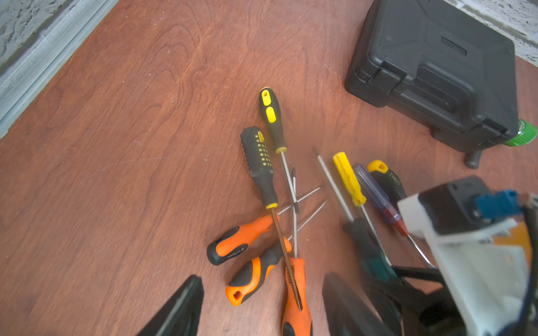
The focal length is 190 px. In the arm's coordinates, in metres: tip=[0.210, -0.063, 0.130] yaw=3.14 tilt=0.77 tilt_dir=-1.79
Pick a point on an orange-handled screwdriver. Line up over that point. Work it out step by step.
Orange-handled screwdriver: pixel (236, 239)
Going straight down, the gripper lands at: (244, 254)
Error right in the image ~ -0.009 m
Error up in the image ~ 0.014 m
Image right, in the arm's axes = (cos(yaw), sin(yaw)) = (cos(3.14), sin(3.14)) = (-1.000, 0.002)
Image up, in the arm's axes = (-sin(yaw), cos(yaw)) = (-0.002, -1.000)
Move = error right * image right + error up * image up = -0.009 * (-1.000, 0.002) + 0.014 * (-0.002, -1.000) = (0.009, -0.014) m
Target = tip + move = (0.210, -0.063) + (0.009, -0.014) = (0.219, -0.077) m
Distance to move = sqrt(0.009**2 + (-0.014)**2) = 0.017 m
Lined up before the move (within 0.02 m)? 0.017 < 0.02, so yes
